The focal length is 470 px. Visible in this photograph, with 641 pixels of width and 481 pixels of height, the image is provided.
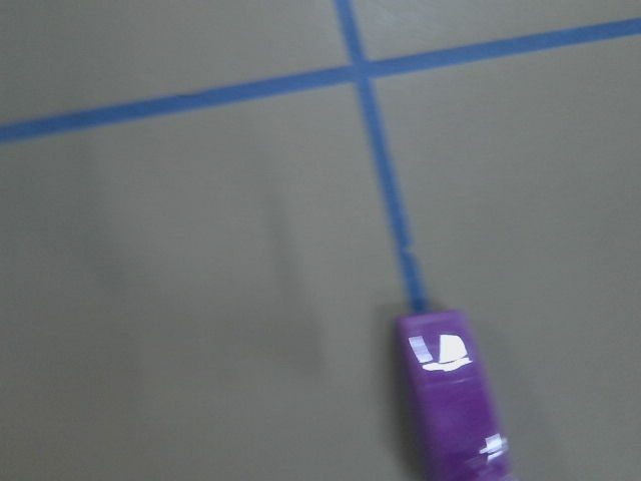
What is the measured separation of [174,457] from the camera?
0.237m

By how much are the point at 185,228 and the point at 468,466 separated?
19.2 centimetres

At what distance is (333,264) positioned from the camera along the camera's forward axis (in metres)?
0.248

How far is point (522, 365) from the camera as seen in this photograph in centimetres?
25.5

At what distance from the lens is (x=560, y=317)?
0.257 m

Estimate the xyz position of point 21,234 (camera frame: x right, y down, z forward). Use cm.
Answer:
(-15.5, -0.4, 24.0)

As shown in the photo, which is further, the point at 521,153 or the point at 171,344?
the point at 521,153

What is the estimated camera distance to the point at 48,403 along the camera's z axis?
0.237 metres

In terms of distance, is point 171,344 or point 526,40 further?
point 526,40

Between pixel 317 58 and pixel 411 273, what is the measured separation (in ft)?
0.424

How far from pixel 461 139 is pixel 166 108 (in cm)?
16.2

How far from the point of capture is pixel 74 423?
9.34 inches

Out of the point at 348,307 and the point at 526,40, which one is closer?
the point at 348,307

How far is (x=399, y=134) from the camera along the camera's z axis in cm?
25.8

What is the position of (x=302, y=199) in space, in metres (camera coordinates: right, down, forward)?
(-0.010, -0.023, 0.250)

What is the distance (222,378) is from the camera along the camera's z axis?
0.786ft

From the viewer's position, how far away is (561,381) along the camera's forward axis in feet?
0.839

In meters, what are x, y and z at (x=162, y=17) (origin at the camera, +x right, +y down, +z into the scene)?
(-0.087, -0.124, 0.255)

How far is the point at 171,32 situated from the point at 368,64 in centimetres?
10.9

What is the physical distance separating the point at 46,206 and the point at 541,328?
272mm

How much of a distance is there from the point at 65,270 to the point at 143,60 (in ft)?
0.391
